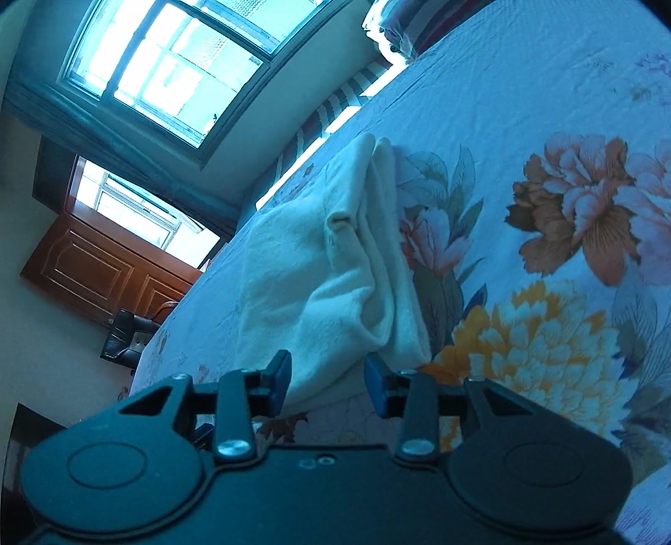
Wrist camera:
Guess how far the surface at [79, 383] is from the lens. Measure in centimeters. 175.2 centimeters
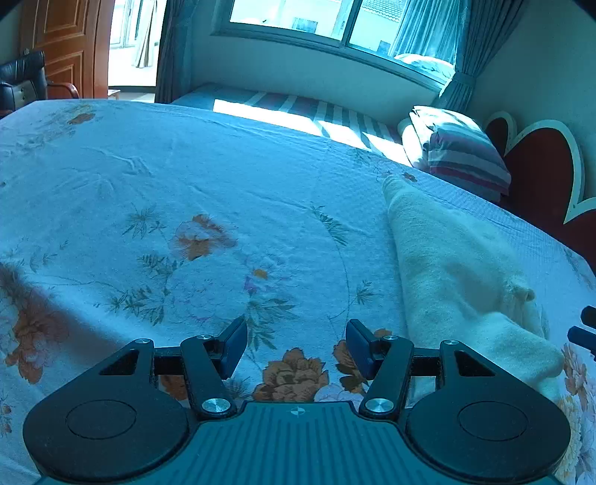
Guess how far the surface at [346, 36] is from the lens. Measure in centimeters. 141.0 centimeters
